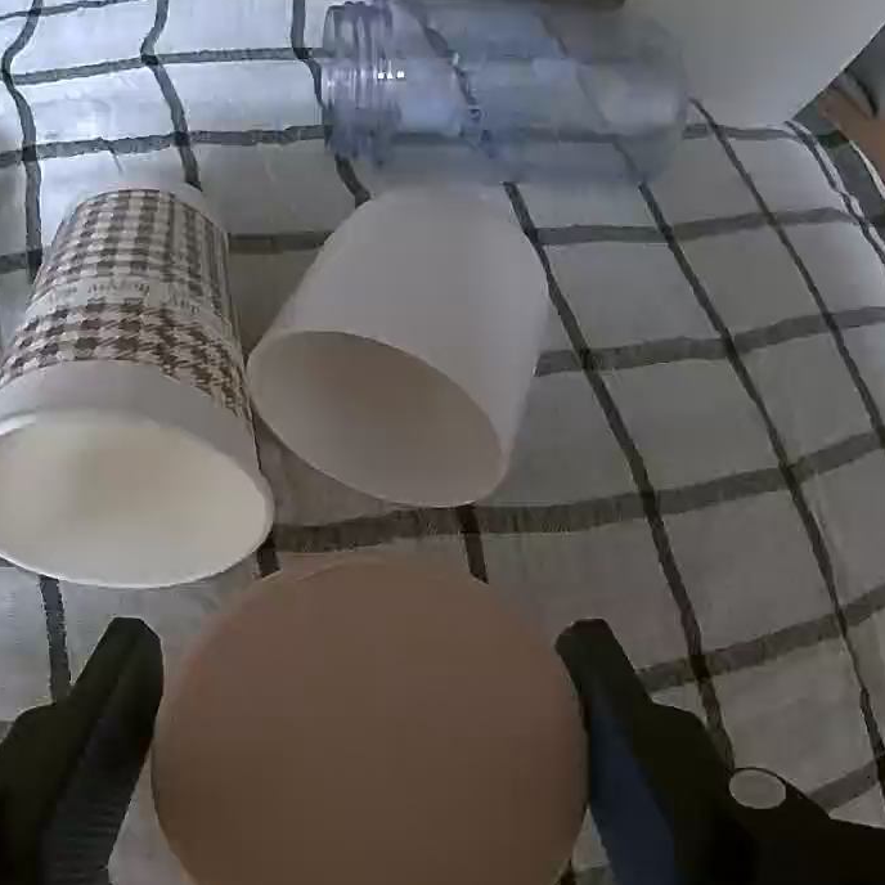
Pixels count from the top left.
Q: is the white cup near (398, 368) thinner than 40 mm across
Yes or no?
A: no
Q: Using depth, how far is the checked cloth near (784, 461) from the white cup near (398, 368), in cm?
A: 15.6
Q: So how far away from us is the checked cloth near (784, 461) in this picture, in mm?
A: 241
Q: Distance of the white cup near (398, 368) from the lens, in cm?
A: 17.0
